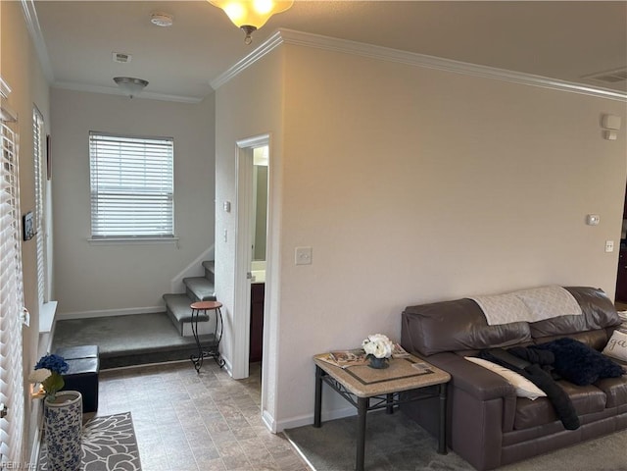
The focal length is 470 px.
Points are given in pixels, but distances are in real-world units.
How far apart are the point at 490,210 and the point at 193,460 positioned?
2858 mm

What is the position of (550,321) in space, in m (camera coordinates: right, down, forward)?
(1.89, 0.68, 3.75)

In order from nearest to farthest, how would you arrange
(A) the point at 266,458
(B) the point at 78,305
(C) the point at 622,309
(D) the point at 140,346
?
(A) the point at 266,458 < (D) the point at 140,346 < (B) the point at 78,305 < (C) the point at 622,309

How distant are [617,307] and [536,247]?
3.86m

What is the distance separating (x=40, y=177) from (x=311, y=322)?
2.51m

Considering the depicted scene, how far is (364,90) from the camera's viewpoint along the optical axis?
10.6 feet

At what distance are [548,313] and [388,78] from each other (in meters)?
2.23

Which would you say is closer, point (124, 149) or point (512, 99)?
point (512, 99)

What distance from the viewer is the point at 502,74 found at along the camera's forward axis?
3660 mm

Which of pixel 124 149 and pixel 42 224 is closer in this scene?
pixel 42 224

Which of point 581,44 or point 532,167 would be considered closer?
point 581,44

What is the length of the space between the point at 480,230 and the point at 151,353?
3103 millimetres

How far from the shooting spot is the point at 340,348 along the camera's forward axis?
3373mm

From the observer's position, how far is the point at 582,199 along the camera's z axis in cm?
432

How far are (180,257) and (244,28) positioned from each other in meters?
3.94

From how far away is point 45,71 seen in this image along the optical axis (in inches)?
160

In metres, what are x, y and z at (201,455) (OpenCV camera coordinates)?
(-0.70, 1.38, 2.94)

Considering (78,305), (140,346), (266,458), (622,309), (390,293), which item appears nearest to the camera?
(266,458)

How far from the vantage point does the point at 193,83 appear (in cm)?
452

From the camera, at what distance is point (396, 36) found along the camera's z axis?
9.61ft

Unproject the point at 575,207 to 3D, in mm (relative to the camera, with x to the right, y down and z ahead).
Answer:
(2387, -254, 4281)

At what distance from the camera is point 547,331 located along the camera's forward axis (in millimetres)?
3711

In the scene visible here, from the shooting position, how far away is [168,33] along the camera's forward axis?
9.73ft
